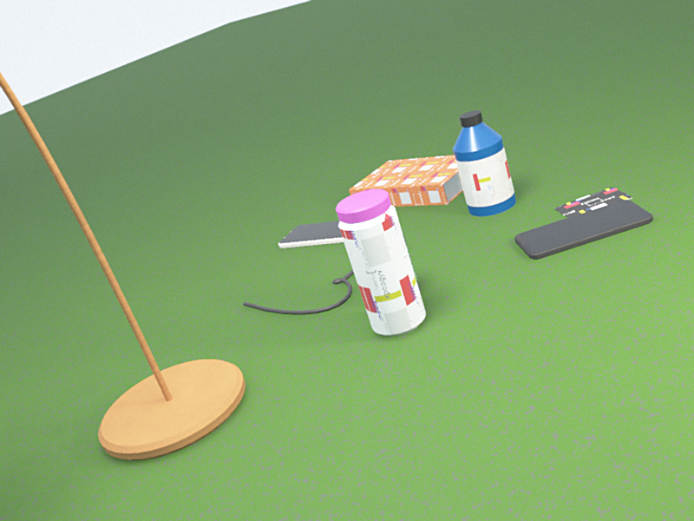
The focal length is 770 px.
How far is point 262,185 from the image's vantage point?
1.584 metres

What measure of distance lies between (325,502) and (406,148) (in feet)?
3.232

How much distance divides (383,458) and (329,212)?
68.9 cm

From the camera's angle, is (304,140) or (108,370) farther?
(304,140)

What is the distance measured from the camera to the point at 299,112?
2.168 m

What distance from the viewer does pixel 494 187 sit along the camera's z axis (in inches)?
41.82

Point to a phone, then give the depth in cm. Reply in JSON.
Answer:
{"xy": [313, 235], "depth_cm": 119.5}

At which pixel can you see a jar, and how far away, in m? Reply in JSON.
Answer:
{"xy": [381, 262], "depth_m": 0.808}

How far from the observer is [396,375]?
0.776 m

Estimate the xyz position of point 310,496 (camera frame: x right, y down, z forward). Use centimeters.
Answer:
(-3.1, 19.7, 64.6)

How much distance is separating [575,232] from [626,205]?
3.25 inches

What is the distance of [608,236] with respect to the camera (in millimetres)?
912

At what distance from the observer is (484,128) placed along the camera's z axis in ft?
3.448

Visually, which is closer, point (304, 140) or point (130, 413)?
point (130, 413)

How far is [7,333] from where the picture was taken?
1.236 m

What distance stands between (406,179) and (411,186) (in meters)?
0.041

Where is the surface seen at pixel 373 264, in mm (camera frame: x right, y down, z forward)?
(28, 4, 809)

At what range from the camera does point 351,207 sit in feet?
2.623
